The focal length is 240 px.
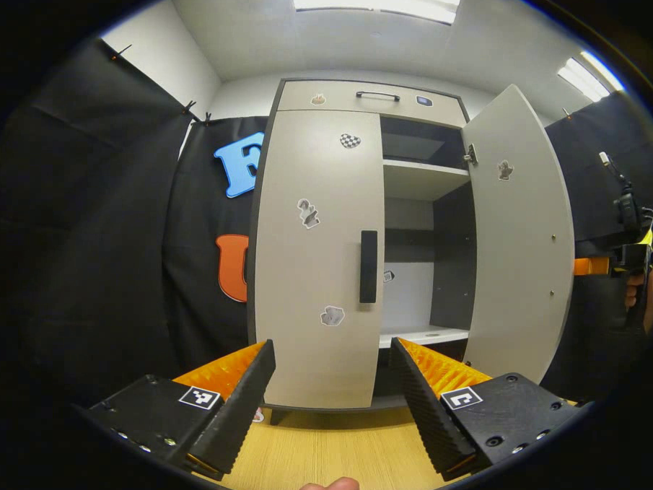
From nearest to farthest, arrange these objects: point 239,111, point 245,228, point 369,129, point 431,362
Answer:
point 431,362 → point 369,129 → point 245,228 → point 239,111

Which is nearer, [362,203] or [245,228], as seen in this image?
[362,203]

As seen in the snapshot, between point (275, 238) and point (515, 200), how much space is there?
45.1 cm

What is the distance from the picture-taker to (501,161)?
32.3cm

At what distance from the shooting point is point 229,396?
0.240 ft

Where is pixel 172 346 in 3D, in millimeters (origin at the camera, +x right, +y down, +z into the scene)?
(-662, 489, 732)

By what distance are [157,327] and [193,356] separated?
9.27 inches

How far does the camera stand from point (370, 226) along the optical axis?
0.42 m

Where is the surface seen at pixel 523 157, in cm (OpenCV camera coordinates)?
(33.5, -17.2, 26.0)

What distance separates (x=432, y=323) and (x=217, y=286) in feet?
2.64

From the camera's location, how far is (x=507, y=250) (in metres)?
0.33

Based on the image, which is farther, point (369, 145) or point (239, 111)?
point (239, 111)

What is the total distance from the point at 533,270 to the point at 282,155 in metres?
0.53

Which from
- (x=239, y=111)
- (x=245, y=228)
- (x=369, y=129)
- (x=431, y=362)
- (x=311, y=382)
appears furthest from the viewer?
(x=239, y=111)

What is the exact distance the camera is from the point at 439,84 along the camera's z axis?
1.39 m

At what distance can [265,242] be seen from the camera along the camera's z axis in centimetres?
41.6

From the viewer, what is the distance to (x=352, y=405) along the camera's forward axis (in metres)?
0.40

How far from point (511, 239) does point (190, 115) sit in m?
1.32

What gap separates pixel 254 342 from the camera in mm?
402

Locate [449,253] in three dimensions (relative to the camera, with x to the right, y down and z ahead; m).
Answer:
(0.357, 0.029, 0.601)

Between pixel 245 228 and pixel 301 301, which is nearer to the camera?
pixel 301 301

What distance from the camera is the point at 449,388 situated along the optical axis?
7.3 centimetres

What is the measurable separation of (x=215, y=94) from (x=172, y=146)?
1.14 m
